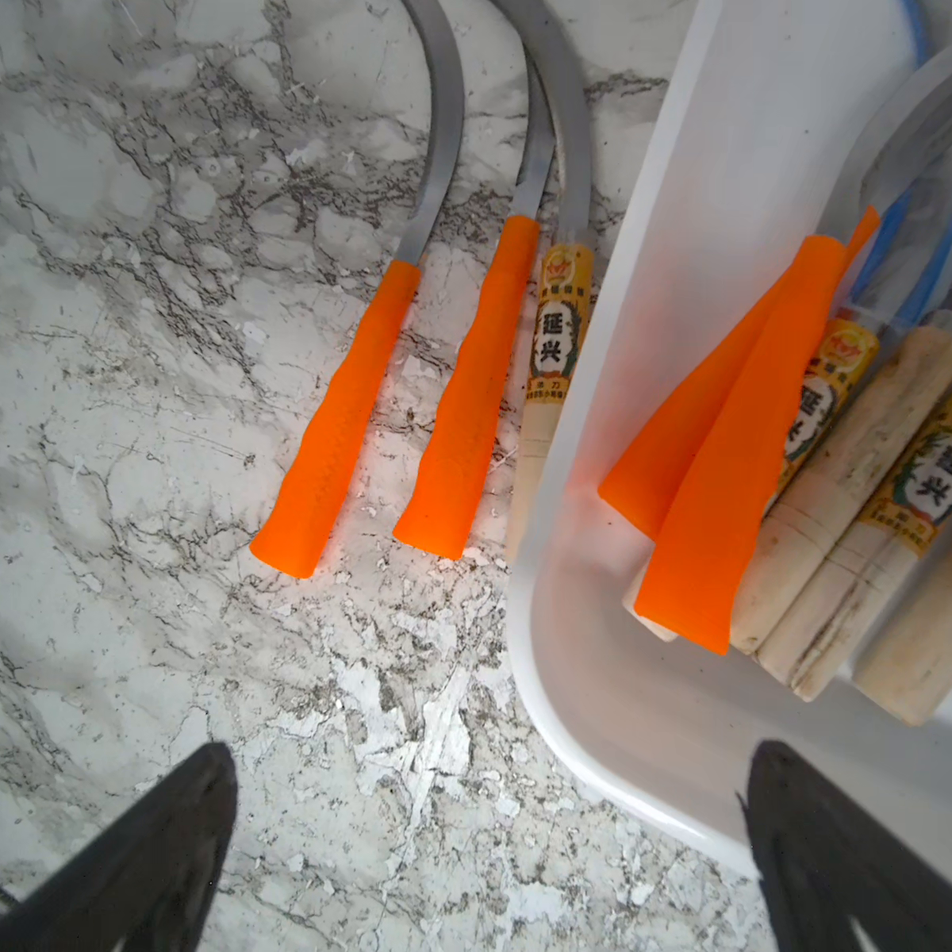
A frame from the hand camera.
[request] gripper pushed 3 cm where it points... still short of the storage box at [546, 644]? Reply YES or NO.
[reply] YES
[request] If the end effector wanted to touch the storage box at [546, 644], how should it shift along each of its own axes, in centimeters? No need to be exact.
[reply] You'd move 2 cm to the right, 3 cm down and 7 cm forward.
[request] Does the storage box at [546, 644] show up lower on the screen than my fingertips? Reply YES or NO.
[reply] NO.
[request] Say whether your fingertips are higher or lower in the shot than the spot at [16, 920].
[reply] The fingertips are higher in the shot.
